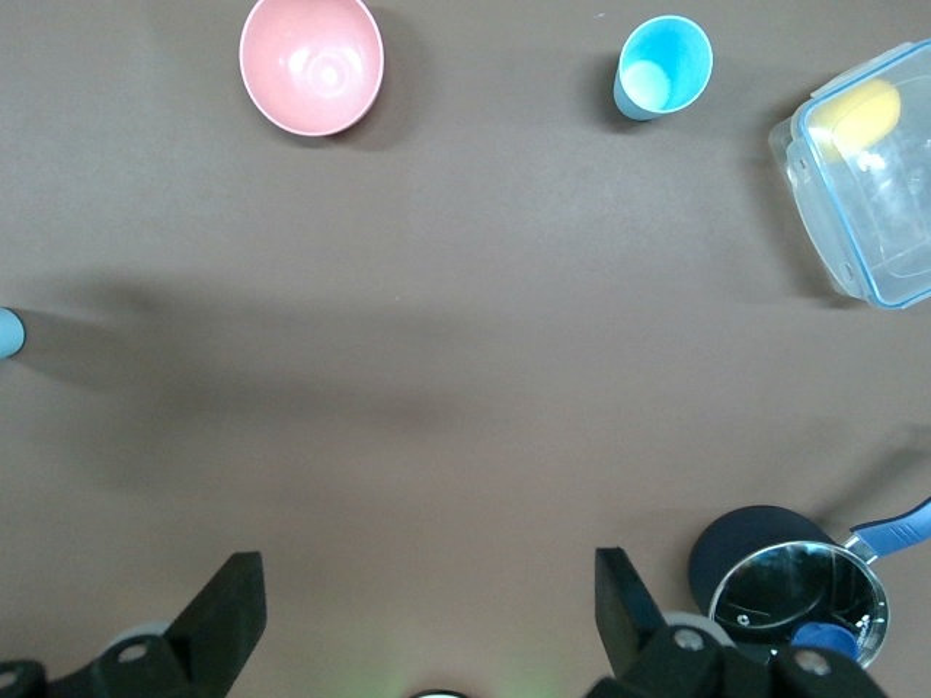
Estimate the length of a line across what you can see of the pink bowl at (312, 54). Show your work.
Physical span ≈ 13.3 cm
Edges: (240, 68), (383, 68)
Span in pixels = 383 - 240 = 143 px
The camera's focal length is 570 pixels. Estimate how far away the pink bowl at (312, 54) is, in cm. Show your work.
Depth = focal length · physical span / span in pixels = 570 · 13.3 / 143 = 53.0 cm
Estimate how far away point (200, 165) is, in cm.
58.7
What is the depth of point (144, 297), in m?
0.620
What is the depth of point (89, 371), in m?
0.642
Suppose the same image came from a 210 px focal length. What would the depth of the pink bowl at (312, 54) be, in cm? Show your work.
Depth = focal length · physical span / span in pixels = 210 · 13.3 / 143 = 19.5 cm
